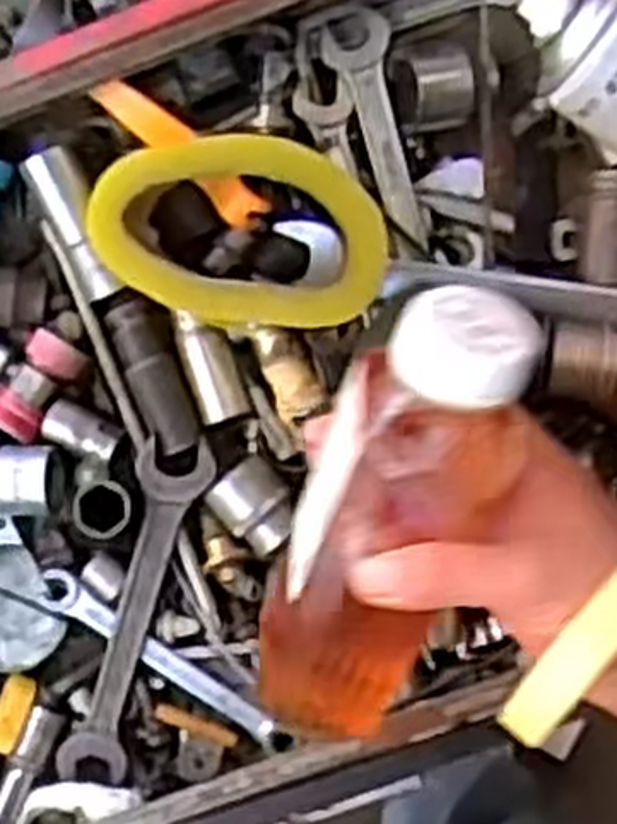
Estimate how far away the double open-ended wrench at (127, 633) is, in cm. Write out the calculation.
Opposite edges: (202, 438), (108, 781)
Real span parallel to the image plane ≈ 17.4 cm
Span in pixels = √((202 - 108)² + (781 - 438)²) = 356 px
Focal length ≈ 1310 px
Depth = focal length · real span / span in pixels = 1310 · 17.4 / 356 = 64.0 cm
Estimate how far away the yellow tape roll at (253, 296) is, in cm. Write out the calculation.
Opposite edges: (85, 225), (389, 235)
Real span parallel to the image plane ≈ 14.0 cm
Span in pixels = √((389 - 85)² + (235 - 225)²) = 304 px
Depth = focal length · real span / span in pixels = 1310 · 14.0 / 304 = 60.3 cm
